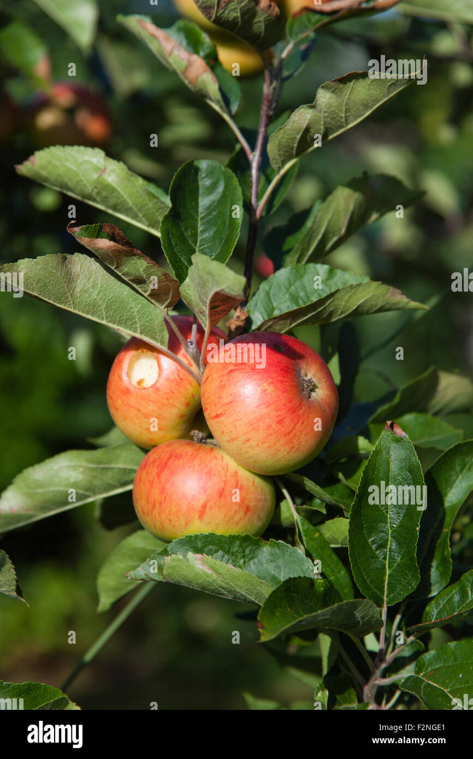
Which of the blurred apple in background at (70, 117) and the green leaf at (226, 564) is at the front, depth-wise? The green leaf
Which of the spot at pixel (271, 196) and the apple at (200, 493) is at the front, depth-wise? The apple at (200, 493)
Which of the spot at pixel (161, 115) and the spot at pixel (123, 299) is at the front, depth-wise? The spot at pixel (123, 299)
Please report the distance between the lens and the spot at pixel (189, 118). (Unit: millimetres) ~866 mm
